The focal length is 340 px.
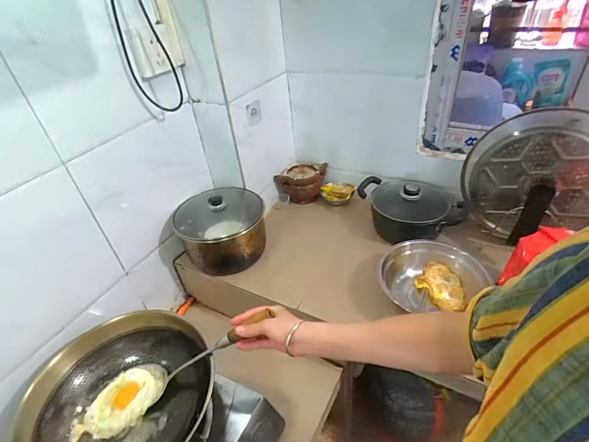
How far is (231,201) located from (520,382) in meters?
0.81

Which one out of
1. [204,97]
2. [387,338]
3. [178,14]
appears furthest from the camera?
[204,97]

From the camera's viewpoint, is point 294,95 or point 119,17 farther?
point 294,95

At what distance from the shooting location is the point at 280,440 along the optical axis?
2.458 ft

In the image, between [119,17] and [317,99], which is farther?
[317,99]

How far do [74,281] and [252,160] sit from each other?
536 mm

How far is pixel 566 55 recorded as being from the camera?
4.899 ft

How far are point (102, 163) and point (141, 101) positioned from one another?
0.16 m

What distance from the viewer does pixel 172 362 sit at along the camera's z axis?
68.5 cm

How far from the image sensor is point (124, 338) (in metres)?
0.68

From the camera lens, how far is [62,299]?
2.562 feet

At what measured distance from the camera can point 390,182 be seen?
99.8cm

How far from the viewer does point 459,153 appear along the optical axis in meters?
0.90

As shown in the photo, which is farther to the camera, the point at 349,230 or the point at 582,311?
the point at 349,230

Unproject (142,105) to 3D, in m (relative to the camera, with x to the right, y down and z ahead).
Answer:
(-0.329, -0.250, 0.740)

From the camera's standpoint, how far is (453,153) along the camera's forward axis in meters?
0.91

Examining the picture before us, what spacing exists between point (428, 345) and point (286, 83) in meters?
0.82

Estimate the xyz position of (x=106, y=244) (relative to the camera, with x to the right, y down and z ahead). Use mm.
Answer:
(-432, 53, 785)

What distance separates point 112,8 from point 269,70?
639 mm

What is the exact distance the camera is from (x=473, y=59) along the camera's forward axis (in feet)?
5.00

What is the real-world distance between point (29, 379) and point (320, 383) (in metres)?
0.66

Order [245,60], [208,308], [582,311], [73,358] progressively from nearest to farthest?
[582,311] < [73,358] < [208,308] < [245,60]

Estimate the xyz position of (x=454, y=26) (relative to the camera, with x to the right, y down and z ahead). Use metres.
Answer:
(0.353, -0.428, 0.751)
